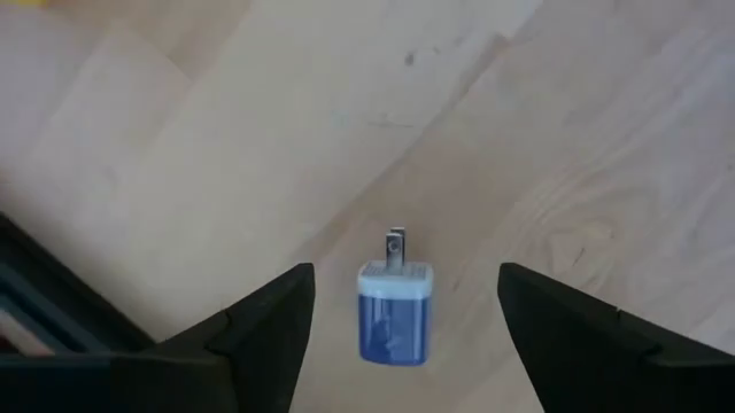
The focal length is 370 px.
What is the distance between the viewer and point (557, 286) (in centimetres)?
8.7

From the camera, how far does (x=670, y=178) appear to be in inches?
5.74

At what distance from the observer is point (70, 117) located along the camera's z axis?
0.539 feet

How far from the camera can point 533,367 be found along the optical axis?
8.9 cm

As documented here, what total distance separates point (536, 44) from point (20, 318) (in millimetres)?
245

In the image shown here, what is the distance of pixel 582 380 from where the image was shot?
71 mm

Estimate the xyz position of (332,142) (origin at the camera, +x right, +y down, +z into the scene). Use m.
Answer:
(-0.016, -0.028, 0.156)

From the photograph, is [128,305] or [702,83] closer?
[702,83]

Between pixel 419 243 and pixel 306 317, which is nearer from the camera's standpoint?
pixel 306 317

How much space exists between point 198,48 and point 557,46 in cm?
14.4

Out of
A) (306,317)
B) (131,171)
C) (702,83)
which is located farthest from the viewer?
(131,171)

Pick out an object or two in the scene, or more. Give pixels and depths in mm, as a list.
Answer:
- blue-and-white plug block (395, 316): 135 mm

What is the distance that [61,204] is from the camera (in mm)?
172

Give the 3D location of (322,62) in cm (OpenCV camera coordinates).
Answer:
(-2.0, -6.0, 15.1)

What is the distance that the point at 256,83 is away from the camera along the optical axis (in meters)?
0.15

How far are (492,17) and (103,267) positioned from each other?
0.20 meters

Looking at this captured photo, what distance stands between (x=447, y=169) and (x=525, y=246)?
0.151 ft

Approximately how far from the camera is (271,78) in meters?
0.15
